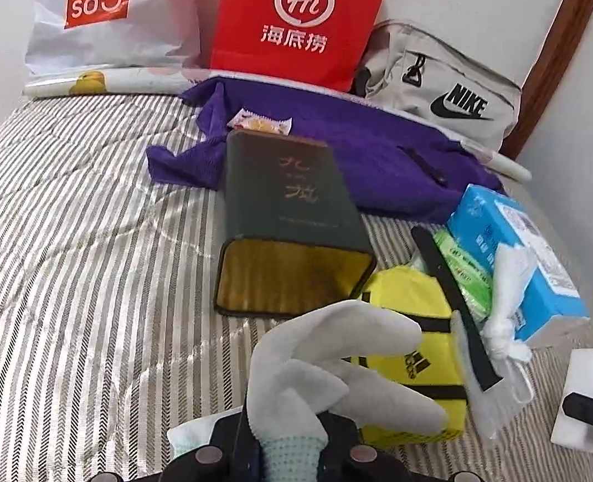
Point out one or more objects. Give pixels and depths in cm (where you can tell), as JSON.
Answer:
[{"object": "yellow pouch", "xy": [413, 359]}, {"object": "black strap", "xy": [455, 300], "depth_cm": 22.5}, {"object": "clear plastic bag", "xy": [494, 400]}, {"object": "red bag", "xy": [300, 1]}, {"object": "green packet", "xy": [466, 267], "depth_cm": 24.4}, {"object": "grey bag", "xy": [444, 78], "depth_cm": 49.2}]

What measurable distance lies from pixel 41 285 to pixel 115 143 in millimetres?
178

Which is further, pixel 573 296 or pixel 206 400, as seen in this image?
pixel 573 296

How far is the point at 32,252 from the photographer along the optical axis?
18.0 cm

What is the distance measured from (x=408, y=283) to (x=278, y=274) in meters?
0.085

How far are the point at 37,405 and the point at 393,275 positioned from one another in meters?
0.213

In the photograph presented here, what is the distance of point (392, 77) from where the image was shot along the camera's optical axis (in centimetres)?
50.7

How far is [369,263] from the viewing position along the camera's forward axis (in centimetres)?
17.3

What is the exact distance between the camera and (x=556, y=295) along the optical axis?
0.215m

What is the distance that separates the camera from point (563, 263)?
16.88 inches

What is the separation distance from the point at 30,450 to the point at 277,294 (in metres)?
0.156

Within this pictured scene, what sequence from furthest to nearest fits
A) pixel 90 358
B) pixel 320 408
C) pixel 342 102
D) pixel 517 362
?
pixel 342 102 > pixel 517 362 > pixel 90 358 > pixel 320 408

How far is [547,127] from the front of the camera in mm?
637

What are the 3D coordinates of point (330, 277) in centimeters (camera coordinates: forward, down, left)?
(17.7, 1.9, -1.8)

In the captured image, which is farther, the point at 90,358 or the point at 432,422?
the point at 90,358

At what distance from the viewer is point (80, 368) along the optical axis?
0.140 m

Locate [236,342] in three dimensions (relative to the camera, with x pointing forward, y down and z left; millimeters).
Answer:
(179, 55, 33)

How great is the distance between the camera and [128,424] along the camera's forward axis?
0.422 ft
